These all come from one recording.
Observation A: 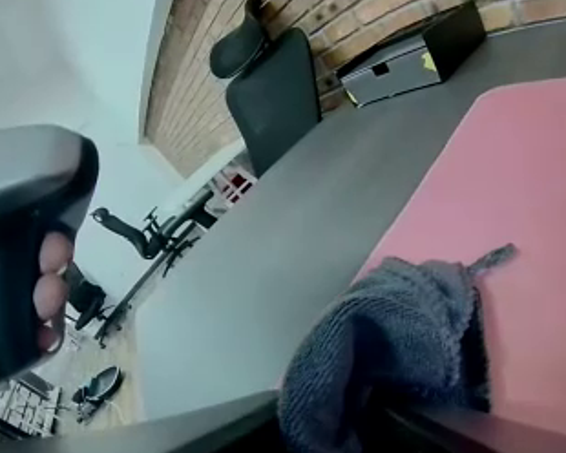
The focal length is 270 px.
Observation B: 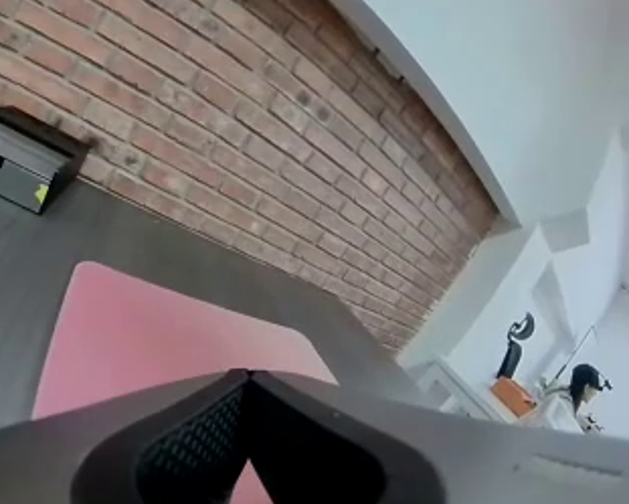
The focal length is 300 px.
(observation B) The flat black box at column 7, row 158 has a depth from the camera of 283 millimeters.
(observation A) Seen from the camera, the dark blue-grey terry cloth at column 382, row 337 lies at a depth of 90 millimeters.
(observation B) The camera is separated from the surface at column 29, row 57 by 379 millimeters.
